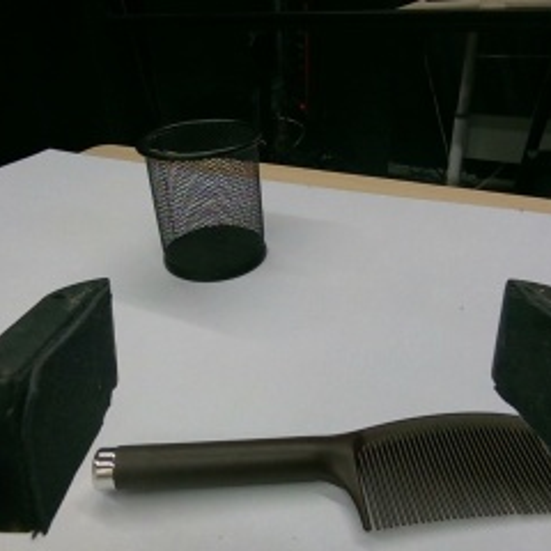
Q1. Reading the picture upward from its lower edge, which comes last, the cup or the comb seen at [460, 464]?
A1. the cup

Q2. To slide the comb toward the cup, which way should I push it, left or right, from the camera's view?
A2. left

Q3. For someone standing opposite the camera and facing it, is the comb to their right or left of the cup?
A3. left

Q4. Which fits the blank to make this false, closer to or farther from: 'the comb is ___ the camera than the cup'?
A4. farther from

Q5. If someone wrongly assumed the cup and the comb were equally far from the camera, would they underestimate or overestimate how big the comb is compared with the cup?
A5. overestimate

